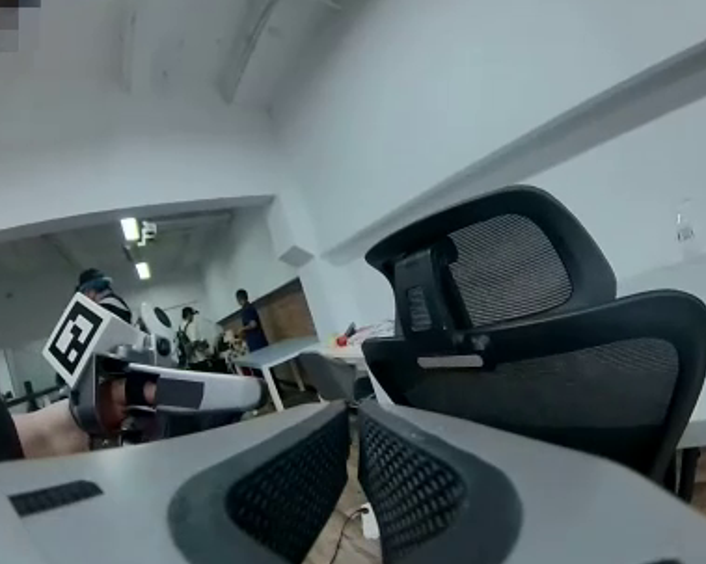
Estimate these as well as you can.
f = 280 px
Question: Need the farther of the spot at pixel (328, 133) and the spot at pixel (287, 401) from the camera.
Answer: That would be the spot at pixel (287, 401).

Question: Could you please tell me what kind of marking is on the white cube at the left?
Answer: A black-and-white square fiducial marker

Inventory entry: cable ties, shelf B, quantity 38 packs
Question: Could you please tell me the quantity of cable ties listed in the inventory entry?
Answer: 38 packs

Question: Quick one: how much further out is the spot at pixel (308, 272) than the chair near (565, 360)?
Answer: Depth difference is 2.26 metres.

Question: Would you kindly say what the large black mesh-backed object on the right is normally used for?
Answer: Sitting on

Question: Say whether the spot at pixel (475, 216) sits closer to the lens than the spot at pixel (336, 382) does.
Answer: Yep

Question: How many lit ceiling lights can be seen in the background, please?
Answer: Two

